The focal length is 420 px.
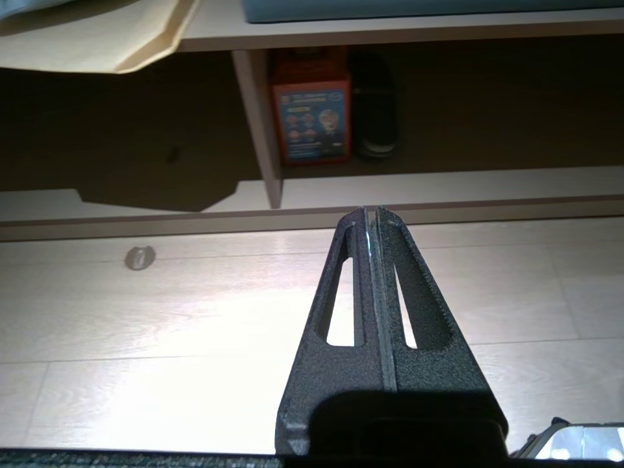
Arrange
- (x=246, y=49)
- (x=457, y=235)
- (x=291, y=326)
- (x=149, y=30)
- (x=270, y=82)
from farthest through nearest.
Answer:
(x=457, y=235) > (x=291, y=326) > (x=270, y=82) > (x=246, y=49) > (x=149, y=30)

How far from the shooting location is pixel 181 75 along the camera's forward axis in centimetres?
104.9

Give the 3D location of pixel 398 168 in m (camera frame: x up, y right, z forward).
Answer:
(0.131, 0.174, 0.845)

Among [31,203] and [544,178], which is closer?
[544,178]

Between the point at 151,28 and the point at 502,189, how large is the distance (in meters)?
0.649

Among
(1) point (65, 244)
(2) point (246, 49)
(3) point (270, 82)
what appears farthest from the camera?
(1) point (65, 244)

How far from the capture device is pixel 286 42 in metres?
0.528

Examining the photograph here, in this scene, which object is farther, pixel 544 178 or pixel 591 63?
pixel 591 63

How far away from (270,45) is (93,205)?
0.529 m

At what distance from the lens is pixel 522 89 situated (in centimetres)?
94.4

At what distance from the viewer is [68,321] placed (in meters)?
0.806

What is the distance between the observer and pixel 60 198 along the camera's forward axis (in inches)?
34.07

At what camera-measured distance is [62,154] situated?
0.932m

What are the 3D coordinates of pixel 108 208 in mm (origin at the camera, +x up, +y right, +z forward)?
(50, -397, 844)

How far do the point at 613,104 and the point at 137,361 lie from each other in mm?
1109

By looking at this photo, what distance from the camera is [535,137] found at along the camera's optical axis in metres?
0.865

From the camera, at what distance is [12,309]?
827 mm

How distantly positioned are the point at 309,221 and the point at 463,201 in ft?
0.989

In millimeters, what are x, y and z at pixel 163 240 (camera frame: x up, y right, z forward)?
(-13, -306, 888)

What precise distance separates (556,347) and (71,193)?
963mm

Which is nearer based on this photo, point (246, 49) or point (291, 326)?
point (246, 49)

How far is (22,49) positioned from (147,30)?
15.8cm

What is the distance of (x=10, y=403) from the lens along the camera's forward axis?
0.732 metres
